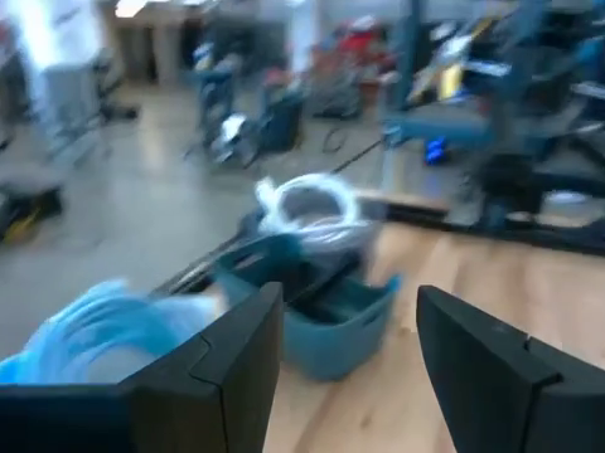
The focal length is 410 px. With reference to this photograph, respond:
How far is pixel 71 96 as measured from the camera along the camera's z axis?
388.5cm

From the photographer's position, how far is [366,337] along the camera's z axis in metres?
0.390

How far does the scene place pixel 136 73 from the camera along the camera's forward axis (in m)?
4.813

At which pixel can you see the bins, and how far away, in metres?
(340, 302), 0.457 metres

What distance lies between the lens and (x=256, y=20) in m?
4.258

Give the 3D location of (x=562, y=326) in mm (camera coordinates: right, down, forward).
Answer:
(273, 105, 416)

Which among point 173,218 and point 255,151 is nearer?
point 173,218

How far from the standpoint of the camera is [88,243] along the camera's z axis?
2.409 meters

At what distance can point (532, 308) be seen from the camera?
443mm

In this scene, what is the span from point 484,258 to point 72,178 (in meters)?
3.540

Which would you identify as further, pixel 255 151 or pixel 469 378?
pixel 255 151

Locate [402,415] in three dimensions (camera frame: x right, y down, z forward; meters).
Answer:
(0.084, 0.159, 0.337)

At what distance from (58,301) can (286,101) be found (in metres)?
2.671

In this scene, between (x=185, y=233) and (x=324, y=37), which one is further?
(x=324, y=37)

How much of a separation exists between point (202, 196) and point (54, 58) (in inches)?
96.15

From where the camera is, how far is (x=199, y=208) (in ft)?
8.945

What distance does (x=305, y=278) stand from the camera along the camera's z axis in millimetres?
462

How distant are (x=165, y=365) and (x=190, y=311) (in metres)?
0.334
